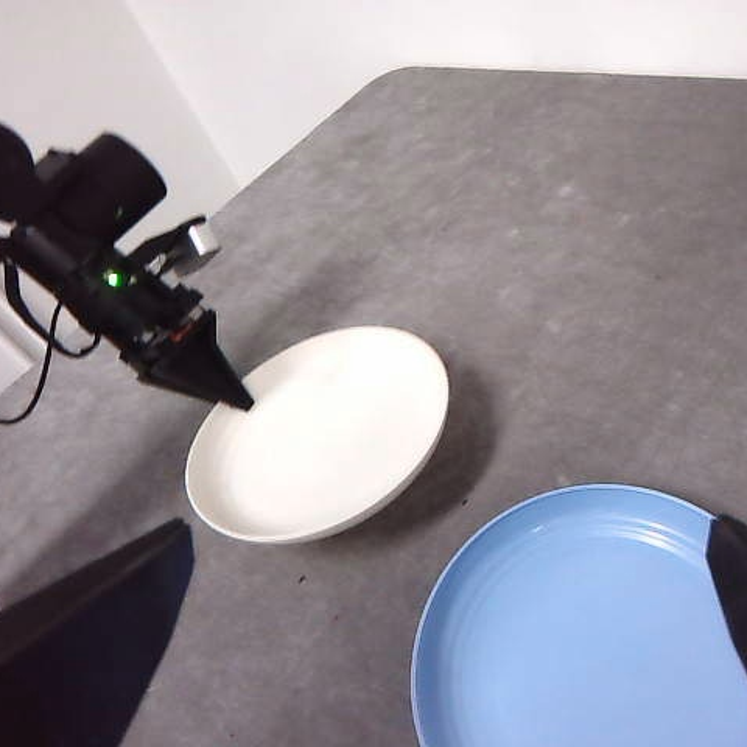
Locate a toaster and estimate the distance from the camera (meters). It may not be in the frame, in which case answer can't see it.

can't see it

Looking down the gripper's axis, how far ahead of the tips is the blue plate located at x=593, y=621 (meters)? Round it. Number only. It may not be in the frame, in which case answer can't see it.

0.21

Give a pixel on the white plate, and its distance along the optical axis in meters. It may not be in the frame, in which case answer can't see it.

x=322, y=434, 0.53 meters

